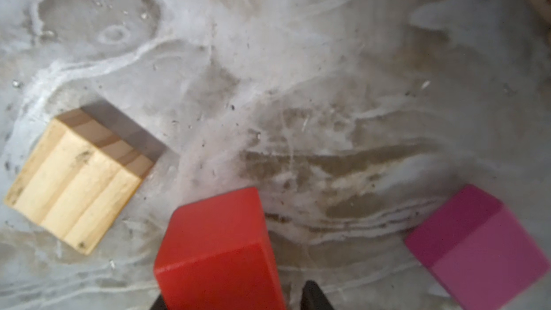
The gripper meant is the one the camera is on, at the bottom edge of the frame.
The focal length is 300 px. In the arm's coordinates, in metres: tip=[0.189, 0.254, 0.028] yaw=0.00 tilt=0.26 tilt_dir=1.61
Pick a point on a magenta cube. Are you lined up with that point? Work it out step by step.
Magenta cube: at (480, 251)
Going straight down, the gripper lands at: (238, 299)
Offset right in the picture ≈ 0.076 m
Offset up in the picture ≈ 0.014 m
Picture right, in the arm's axes = (cos(yaw), sin(yaw)) = (cos(0.00), sin(0.00)) = (1.000, 0.000)
Picture up, in the arm's axes = (-sin(yaw), cos(yaw)) = (0.000, 1.000)
Move = offset right × picture right + offset up × picture up = 0.076 × (1.000, 0.000) + 0.014 × (0.000, 1.000) = (0.076, 0.014) m
New position = tip + move = (0.189, 0.254) + (0.076, 0.014) = (0.265, 0.268) m
Distance to move = √(0.076² + 0.014²) = 0.077 m
Lined up (within 0.02 m)? 0.077 ≥ 0.02, so no
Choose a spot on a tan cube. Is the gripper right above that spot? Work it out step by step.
Tan cube: at (80, 182)
Going straight down, the gripper lands at: (238, 299)
Offset right in the picture ≈ -0.045 m
Offset up in the picture ≈ 0.037 m
Picture right, in the arm's axes = (cos(yaw), sin(yaw)) = (cos(0.00), sin(0.00)) = (1.000, 0.000)
Picture up, in the arm's axes = (-sin(yaw), cos(yaw)) = (0.000, 1.000)
Move = offset right × picture right + offset up × picture up = -0.045 × (1.000, 0.000) + 0.037 × (0.000, 1.000) = (-0.045, 0.037) m
New position = tip + move = (0.189, 0.254) + (-0.045, 0.037) = (0.144, 0.291) m
Distance to move = √((-0.045)² + 0.037²) = 0.058 m
Lined up (within 0.02 m)? 0.058 ≥ 0.02, so no
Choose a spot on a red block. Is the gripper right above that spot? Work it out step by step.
Red block: at (222, 279)
Going straight down, the gripper lands at: (238, 299)
Offset right in the picture ≈ -0.004 m
Offset up in the picture ≈ 0.017 m
Picture right, in the arm's axes = (cos(yaw), sin(yaw)) = (cos(0.00), sin(0.00)) = (1.000, 0.000)
Picture up, in the arm's axes = (-sin(yaw), cos(yaw)) = (0.000, 1.000)
Move = offset right × picture right + offset up × picture up = -0.004 × (1.000, 0.000) + 0.017 × (0.000, 1.000) = (-0.004, 0.017) m
New position = tip + move = (0.189, 0.254) + (-0.004, 0.017) = (0.185, 0.271) m
Distance to move = √((-0.004)² + 0.017²) = 0.017 m
Lined up (within 0.02 m)? 0.017 < 0.02, so yes
